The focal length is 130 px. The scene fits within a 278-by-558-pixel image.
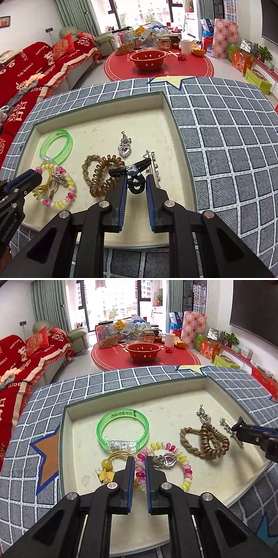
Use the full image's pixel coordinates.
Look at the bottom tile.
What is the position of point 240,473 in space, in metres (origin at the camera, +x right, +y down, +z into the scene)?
(0.144, 0.076, 0.134)

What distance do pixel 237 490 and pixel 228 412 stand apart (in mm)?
151

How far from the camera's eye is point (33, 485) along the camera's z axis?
132mm

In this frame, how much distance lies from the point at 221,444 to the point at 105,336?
1.137m

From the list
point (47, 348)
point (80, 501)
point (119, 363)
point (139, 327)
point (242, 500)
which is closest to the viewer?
point (80, 501)

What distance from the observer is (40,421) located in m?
0.220

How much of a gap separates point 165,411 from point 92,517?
7.57 inches

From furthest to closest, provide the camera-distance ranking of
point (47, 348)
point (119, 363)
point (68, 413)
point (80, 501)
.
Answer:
point (47, 348), point (119, 363), point (68, 413), point (80, 501)

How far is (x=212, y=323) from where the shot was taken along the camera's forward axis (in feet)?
5.742

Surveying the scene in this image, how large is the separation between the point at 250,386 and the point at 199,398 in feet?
0.804

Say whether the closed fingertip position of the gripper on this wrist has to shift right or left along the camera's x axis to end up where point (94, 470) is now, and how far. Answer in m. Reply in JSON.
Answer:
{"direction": "left", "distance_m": 0.058}

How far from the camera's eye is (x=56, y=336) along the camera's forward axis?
1.331m

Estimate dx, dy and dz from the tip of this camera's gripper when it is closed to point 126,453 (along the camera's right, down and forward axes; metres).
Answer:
(-0.017, 0.000, 0.031)

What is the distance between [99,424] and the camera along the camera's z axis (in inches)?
7.15

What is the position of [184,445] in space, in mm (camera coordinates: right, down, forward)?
(62, 36, 171)

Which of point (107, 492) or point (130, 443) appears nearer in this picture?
point (107, 492)

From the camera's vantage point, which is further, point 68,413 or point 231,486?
point 68,413

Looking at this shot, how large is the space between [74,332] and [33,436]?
7.428 feet

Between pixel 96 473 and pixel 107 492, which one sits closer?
pixel 107 492

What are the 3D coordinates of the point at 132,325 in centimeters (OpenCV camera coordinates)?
(-5.5, -81.5, 93.7)

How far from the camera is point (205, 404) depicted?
0.230 m

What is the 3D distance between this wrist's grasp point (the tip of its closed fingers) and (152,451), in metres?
0.034

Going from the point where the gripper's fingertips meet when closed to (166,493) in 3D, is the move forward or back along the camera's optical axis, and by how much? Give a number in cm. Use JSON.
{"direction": "back", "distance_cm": 6.0}

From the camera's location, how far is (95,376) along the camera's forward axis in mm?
318

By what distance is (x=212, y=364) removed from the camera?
1.654 metres

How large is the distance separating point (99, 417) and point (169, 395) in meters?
0.134

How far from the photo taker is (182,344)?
2.616 ft
